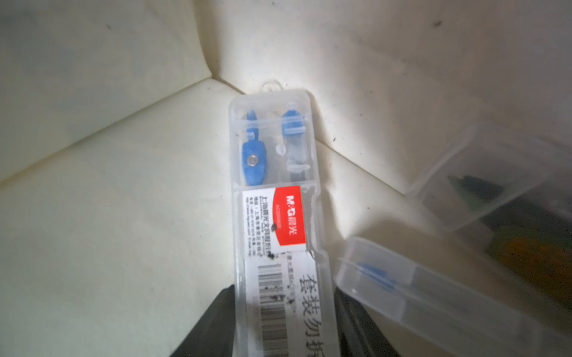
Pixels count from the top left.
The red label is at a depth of 3.5 inches.
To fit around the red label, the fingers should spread 0.5 inches.
